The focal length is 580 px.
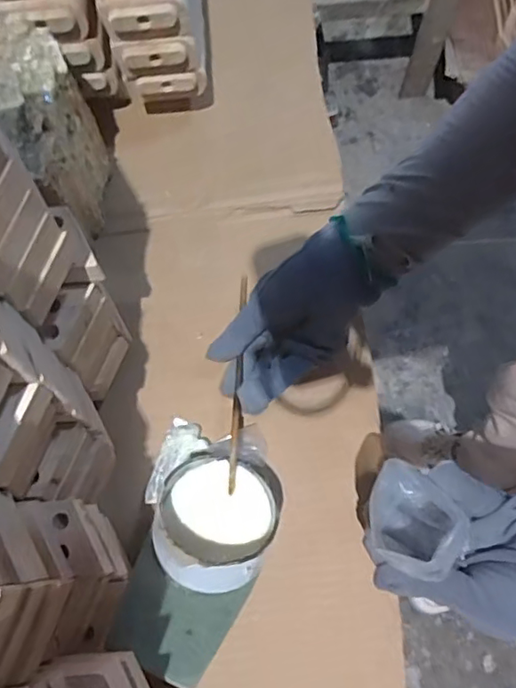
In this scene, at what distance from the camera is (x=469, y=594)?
31.6 cm

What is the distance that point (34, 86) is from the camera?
388 mm

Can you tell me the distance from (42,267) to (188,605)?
233 millimetres

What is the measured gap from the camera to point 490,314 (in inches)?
49.27

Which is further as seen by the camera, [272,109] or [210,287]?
[272,109]

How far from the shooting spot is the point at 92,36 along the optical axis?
0.46 m

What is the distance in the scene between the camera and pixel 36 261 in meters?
0.30

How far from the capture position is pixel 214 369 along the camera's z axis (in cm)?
46.6

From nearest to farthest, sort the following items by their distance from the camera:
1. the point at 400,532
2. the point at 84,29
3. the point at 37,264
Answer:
the point at 37,264
the point at 400,532
the point at 84,29

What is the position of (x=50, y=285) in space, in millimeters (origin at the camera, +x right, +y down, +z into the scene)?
(-114, -29, 315)

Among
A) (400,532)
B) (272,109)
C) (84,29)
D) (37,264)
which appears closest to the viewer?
(37,264)

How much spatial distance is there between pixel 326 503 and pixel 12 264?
0.933 ft

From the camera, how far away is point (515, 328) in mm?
1251

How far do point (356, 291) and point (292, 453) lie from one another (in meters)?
0.14

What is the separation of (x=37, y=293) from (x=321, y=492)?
0.844 feet

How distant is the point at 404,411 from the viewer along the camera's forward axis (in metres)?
1.19

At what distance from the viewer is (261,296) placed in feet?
1.35

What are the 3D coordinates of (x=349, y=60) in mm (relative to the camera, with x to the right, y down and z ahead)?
(215, -669, 1467)

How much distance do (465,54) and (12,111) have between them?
1.19 metres

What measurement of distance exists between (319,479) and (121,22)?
1.207 feet

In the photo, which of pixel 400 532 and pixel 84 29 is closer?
pixel 400 532

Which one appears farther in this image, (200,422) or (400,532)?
(200,422)

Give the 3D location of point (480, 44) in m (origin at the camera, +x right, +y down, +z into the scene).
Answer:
(0.473, -0.628, 1.318)
